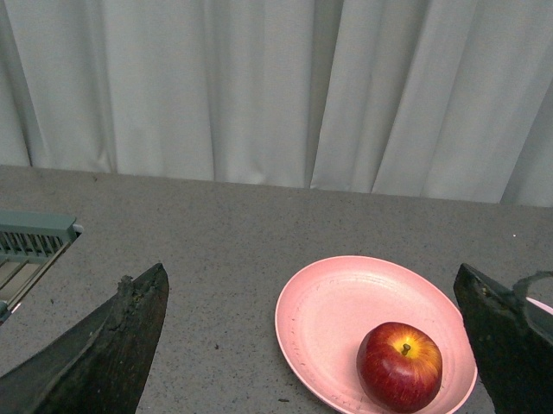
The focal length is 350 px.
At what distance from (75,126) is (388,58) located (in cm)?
59.7

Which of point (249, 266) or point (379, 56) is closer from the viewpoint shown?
point (249, 266)

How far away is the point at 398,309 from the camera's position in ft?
1.47

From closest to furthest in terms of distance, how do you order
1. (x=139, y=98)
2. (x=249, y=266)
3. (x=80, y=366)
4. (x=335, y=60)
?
(x=80, y=366)
(x=249, y=266)
(x=335, y=60)
(x=139, y=98)

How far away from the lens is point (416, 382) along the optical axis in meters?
0.30

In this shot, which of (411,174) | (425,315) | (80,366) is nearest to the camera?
(80,366)

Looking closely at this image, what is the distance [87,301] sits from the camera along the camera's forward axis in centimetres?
43.8

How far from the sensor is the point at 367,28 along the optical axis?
0.54 m

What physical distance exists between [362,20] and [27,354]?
0.63m

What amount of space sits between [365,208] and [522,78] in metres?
0.33

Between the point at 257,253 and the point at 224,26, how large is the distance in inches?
14.62

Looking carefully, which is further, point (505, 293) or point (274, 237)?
point (274, 237)

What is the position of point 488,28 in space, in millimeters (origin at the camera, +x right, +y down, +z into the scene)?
(333, -287, 534)

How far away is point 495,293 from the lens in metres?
0.08

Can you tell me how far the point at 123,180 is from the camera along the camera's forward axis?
0.70 meters

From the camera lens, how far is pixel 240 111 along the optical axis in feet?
2.08

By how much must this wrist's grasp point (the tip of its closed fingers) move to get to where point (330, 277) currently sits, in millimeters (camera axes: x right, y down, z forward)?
(65, 72, 375)

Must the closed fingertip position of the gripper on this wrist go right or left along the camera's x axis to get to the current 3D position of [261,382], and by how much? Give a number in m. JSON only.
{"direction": "left", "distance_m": 0.025}

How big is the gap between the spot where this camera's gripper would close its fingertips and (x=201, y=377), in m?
0.31

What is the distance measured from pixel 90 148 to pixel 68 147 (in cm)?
4.3

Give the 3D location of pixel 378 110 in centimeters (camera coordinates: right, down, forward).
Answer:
(18.3, -18.2, 61.7)

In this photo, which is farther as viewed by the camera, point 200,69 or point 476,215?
point 476,215

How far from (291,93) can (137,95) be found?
28.0 centimetres

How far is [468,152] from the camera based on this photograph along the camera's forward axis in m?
0.65

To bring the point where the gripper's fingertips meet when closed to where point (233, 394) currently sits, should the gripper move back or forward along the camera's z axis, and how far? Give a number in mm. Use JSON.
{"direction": "forward", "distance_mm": 243}

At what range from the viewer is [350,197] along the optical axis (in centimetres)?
69.7

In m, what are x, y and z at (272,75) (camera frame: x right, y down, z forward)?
(-0.006, -0.236, 0.592)
